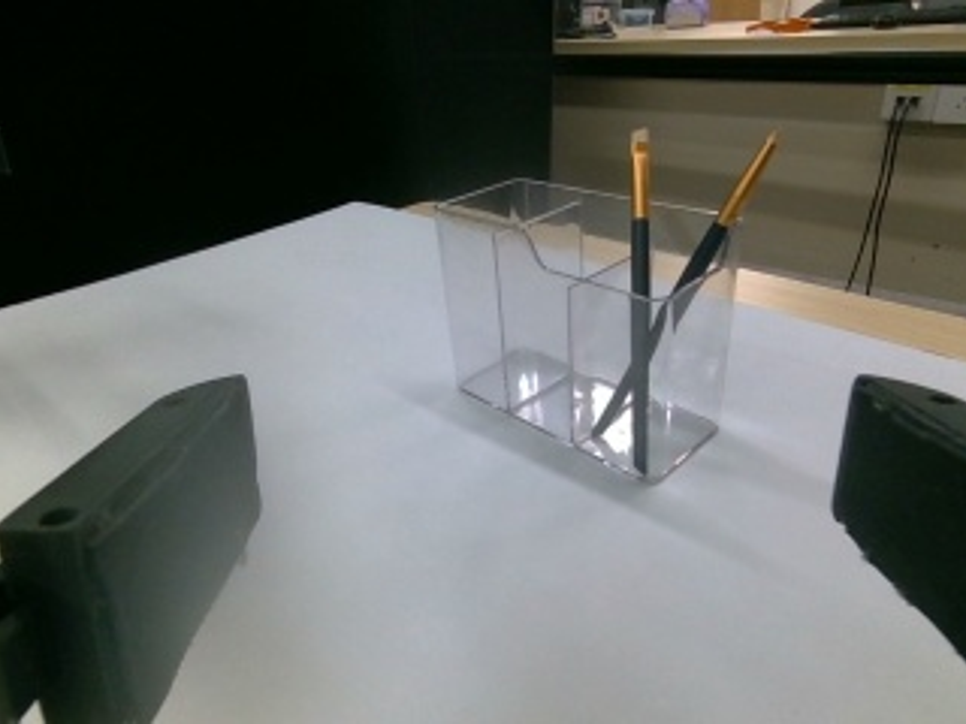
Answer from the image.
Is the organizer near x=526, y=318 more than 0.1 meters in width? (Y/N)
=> Y
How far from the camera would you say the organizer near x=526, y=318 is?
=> approximately 28.9 centimeters
